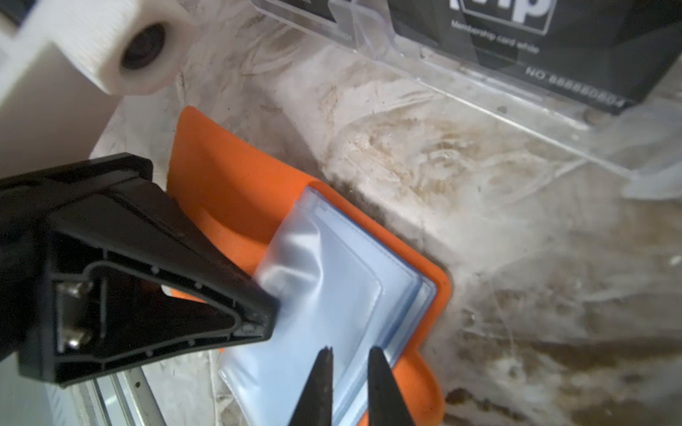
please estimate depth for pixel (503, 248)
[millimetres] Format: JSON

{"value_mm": 98}

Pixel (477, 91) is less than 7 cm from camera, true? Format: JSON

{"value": false}

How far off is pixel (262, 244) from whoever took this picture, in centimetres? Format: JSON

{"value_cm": 14.3}

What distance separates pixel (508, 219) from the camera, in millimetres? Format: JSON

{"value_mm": 98}

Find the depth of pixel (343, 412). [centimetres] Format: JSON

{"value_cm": 11.2}

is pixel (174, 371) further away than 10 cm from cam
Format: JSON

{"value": true}

